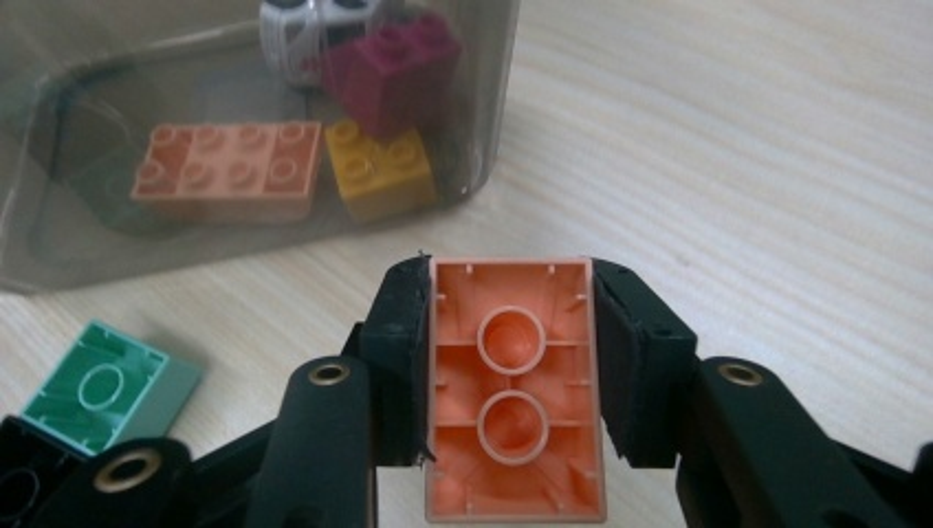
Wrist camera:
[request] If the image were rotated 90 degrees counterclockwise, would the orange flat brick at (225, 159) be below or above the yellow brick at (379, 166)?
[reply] below
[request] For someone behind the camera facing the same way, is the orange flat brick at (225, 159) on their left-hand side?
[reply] yes
